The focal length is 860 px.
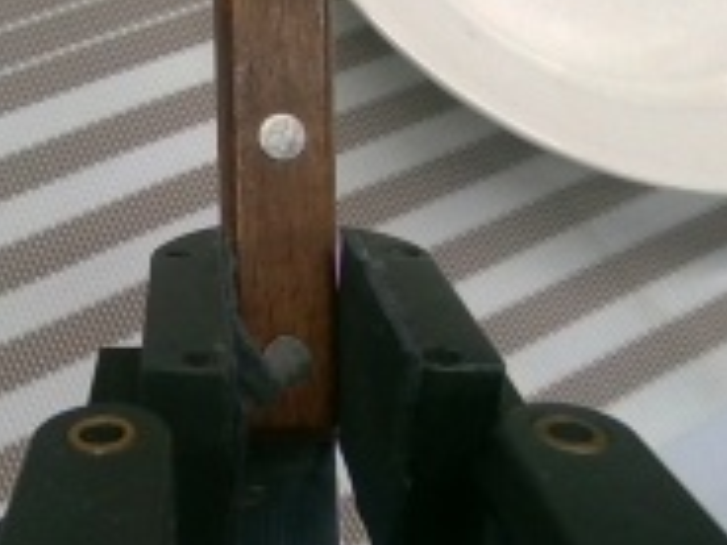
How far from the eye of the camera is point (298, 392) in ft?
0.315

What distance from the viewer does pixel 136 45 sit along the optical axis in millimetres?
230

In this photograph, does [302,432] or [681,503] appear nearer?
[681,503]

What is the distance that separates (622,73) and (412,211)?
0.076 metres

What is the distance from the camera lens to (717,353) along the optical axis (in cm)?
25.2

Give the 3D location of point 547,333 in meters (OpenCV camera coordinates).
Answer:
(0.046, 0.016, 0.237)

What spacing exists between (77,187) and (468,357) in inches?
6.26

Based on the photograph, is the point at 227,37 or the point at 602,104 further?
the point at 602,104

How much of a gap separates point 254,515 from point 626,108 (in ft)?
0.591

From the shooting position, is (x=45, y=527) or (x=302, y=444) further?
(x=302, y=444)

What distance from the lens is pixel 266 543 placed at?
0.299 ft

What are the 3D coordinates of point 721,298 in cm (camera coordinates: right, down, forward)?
(9.6, 0.7, 25.9)

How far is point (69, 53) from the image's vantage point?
8.77 inches

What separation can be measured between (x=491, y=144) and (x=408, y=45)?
5.1 centimetres

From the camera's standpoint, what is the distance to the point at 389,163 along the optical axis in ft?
0.790

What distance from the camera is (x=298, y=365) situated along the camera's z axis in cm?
9.6

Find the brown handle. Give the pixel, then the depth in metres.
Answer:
[270,116], 0.096 metres

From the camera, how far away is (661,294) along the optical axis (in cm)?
25.3
